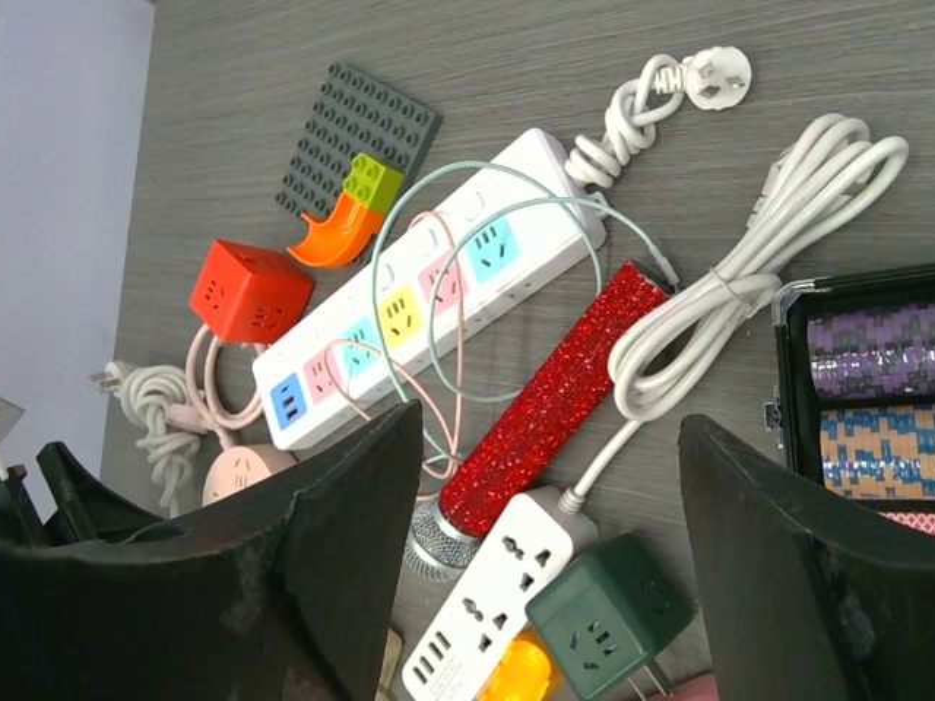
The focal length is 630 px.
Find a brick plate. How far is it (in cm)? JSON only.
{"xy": [355, 132], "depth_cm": 48.2}
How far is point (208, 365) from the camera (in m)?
0.559
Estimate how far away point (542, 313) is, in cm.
39.7
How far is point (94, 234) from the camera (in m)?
0.707
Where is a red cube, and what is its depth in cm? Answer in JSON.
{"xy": [250, 289], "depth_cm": 46.4}
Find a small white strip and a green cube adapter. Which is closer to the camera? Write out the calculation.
Small white strip: pixel (501, 592), depth ≈ 36.5 cm
Green cube adapter: pixel (609, 619), depth ≈ 30.0 cm
Depths: 30.0 < 36.5
Answer: green cube adapter
